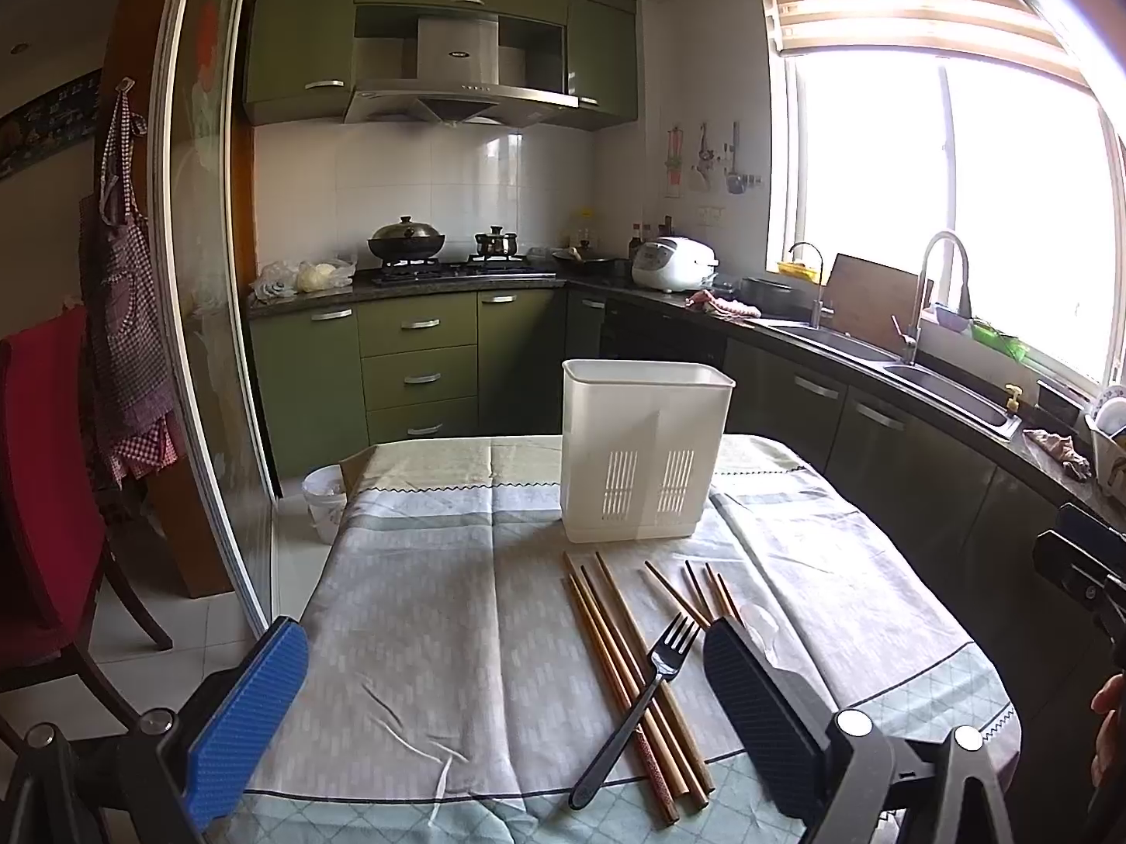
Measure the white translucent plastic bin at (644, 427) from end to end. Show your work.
True size ≈ 16.2 cm
Opposite edges: (646, 538), (648, 362)
Size in pixels = sqrt((648 - 646)^2 + (538 - 362)^2) = 176 px
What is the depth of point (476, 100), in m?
1.467
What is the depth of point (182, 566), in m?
1.238
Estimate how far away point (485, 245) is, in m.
1.885
